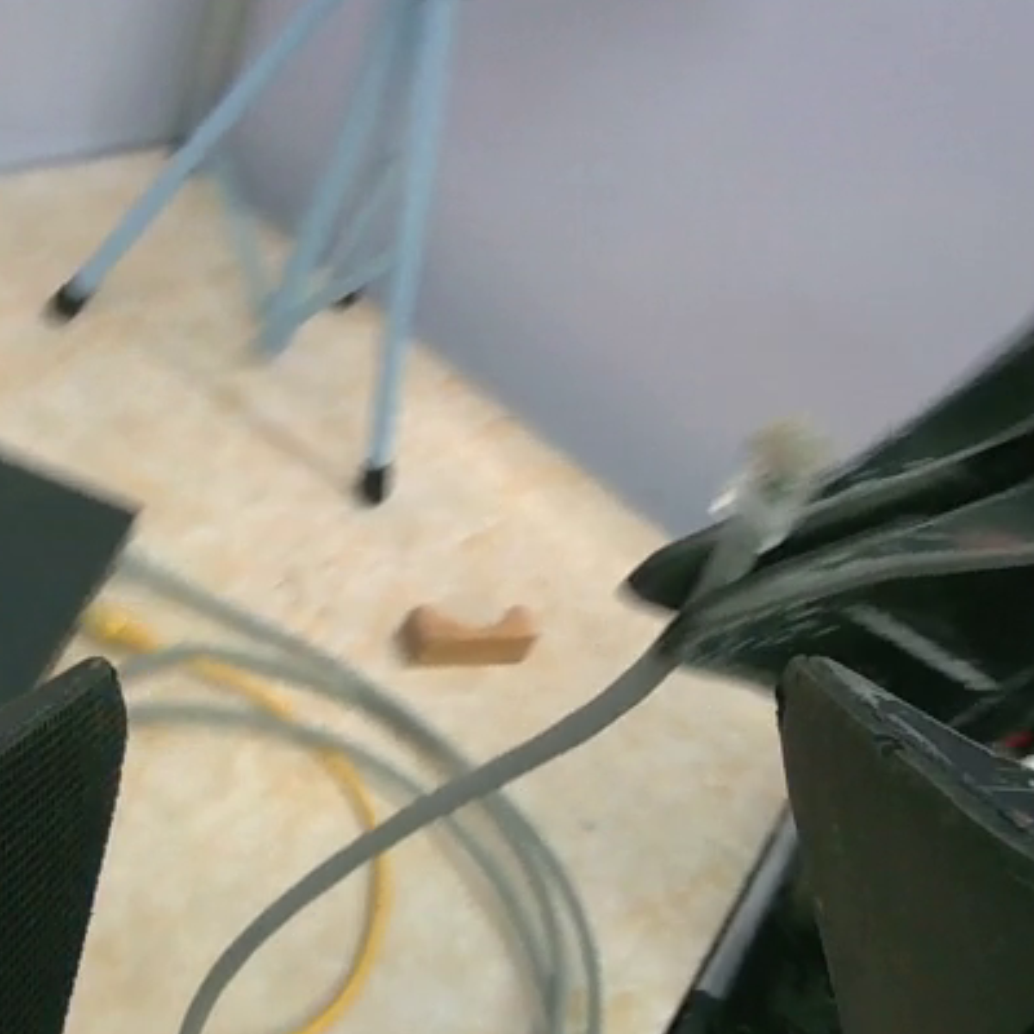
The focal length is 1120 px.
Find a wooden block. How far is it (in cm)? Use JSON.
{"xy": [440, 642], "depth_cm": 62.8}
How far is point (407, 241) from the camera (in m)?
0.650
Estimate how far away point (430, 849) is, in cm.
55.1
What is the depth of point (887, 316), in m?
0.753
